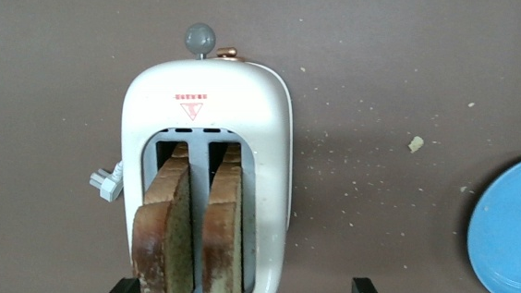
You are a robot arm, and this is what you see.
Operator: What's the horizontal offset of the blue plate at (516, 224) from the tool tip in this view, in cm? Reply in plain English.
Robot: The arm's lateral step to align the jaws with the blue plate at (516, 224) is 30.5 cm to the right.
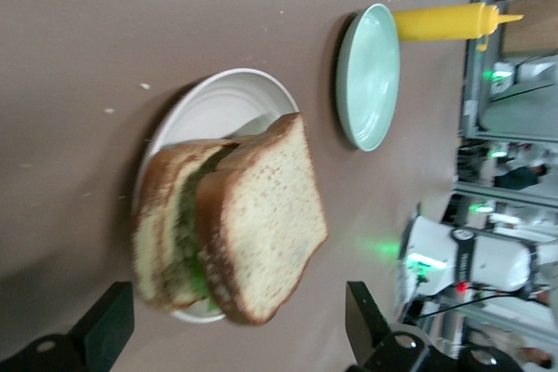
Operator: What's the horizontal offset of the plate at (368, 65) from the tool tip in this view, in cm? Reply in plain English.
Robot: The arm's lateral step to align the jaws with the plate at (368, 65) is 16.4 cm to the right.
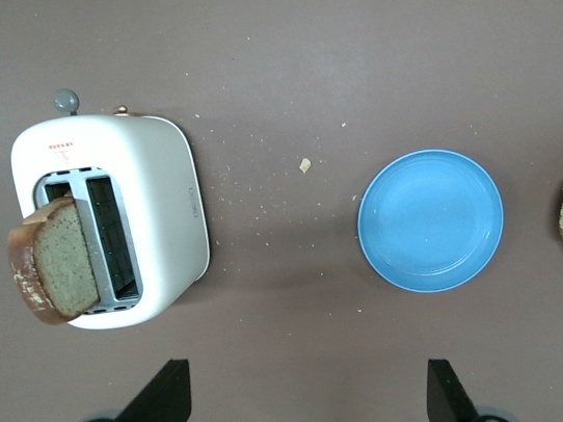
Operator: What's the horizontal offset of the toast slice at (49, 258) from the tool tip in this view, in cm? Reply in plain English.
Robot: The arm's lateral step to align the jaws with the toast slice at (49, 258) is 24.4 cm to the left.
